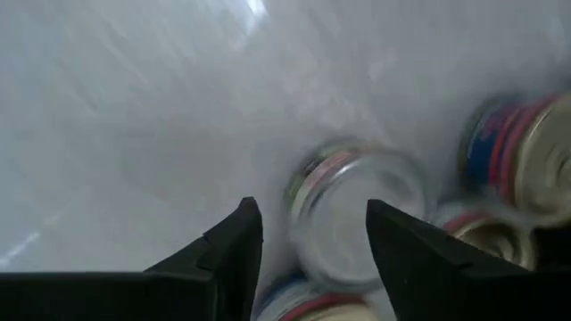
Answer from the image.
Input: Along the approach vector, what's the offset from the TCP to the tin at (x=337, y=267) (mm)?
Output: About 36 millimetres.
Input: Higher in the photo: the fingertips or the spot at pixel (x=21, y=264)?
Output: The fingertips.
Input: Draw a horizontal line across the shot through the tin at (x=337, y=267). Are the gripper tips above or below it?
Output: Above.
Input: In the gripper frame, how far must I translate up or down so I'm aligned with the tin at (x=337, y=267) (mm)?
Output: Down: 58 millimetres.
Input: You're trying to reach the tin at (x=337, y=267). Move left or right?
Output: Right.
